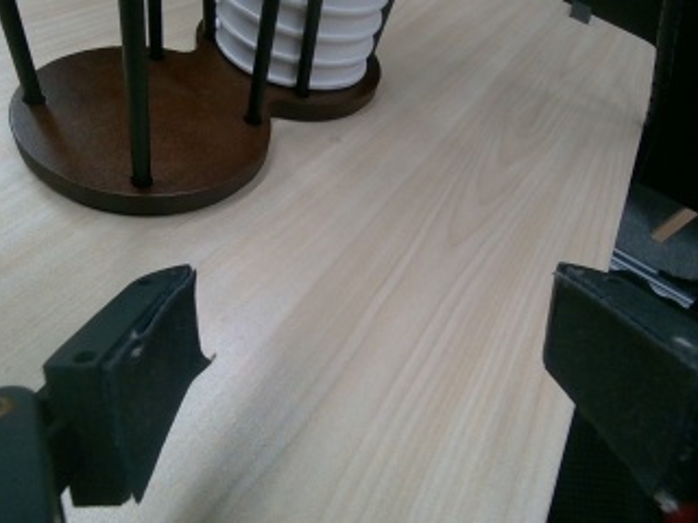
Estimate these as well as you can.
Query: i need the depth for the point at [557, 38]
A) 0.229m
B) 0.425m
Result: B)
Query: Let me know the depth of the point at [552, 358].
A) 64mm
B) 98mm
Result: B)
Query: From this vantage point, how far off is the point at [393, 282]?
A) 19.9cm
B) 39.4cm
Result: A)
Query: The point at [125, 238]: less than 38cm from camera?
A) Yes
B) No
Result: A)
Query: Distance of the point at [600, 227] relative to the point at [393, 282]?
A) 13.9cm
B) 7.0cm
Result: A)
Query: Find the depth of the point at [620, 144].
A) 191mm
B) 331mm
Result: B)
